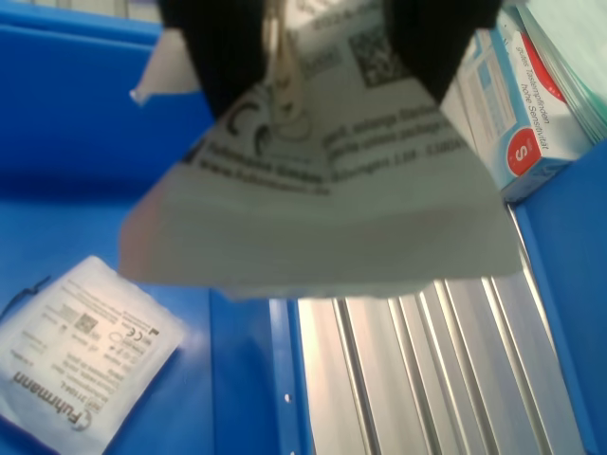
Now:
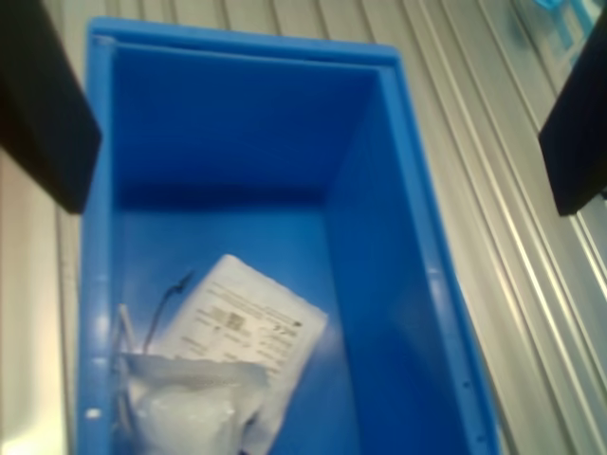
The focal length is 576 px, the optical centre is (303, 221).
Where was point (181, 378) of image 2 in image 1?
[14, 377]
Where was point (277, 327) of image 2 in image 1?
[132, 333]
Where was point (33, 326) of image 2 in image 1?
out of view
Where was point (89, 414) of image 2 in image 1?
out of view
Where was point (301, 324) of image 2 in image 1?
[158, 333]
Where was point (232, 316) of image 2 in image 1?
[84, 317]
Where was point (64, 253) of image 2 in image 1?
out of view
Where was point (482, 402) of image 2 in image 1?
[300, 416]
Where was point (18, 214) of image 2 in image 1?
out of view
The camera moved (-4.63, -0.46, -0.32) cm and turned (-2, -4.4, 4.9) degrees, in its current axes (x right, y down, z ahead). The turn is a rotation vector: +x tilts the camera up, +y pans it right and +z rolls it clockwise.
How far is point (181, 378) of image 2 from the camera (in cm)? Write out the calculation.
Same point in image 1: (14, 377)
Lens distortion: small
With the camera's turn undone = (14, 377) rotated by (2, 4.4, -4.9) degrees = (82, 372)
Shift in x = 82 − 181 = -99 px
Pixels from centre = 82 − 303 = -221 px
Depth = (focal length × move right − pixels from centre × move ahead) / shift = (576 × (-4.63) − (-221) × (-0.32)) / (-99) = (-2666.88 − 70.72) / (-99) = -2737.6 / (-99) = 27.7 cm
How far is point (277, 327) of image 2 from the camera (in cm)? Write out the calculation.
Same point in image 1: (132, 333)
Lens distortion: small
With the camera's turn undone = (132, 333) rotated by (2, 4.4, -4.9) degrees = (189, 322)
Shift in x = 189 − 277 = -88 px
Pixels from centre = 189 − 303 = -114 px
Depth = (focal length × move right − pixels from centre × move ahead) / shift = (576 × (-4.63) − (-114) × (-0.32)) / (-88) = (-2666.88 − 36.48) / (-88) = -2703.36 / (-88) = 30.7 cm
